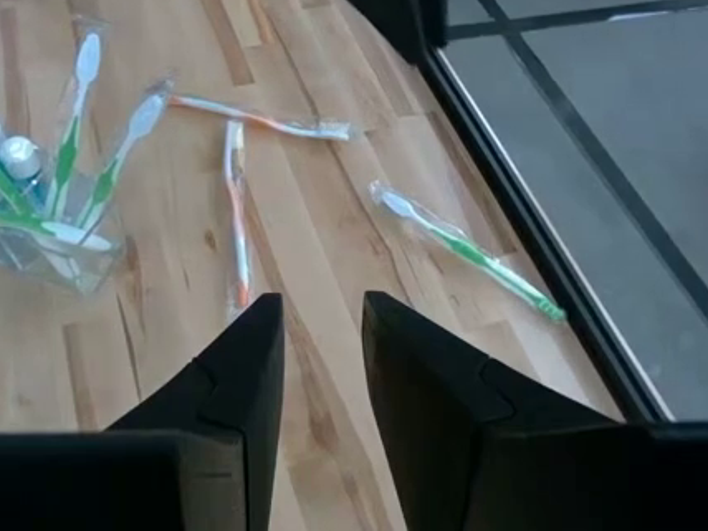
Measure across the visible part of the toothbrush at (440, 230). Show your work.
Actual size: about 20.1 cm
Edges: (371, 184), (565, 314)
Size in pixels = sqrt((565 - 371)^2 + (314 - 184)^2) = 234 px
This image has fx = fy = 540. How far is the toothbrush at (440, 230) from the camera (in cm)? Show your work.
Distance = focal length * actual size / size in pixels = 540 * 20.1 / 234 = 46.4 cm
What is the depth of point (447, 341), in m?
0.08
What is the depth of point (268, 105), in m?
0.54
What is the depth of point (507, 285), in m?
0.47
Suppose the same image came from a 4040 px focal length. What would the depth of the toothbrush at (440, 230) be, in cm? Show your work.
Distance = focal length * actual size / size in pixels = 4040 * 20.1 / 234 = 347.0 cm
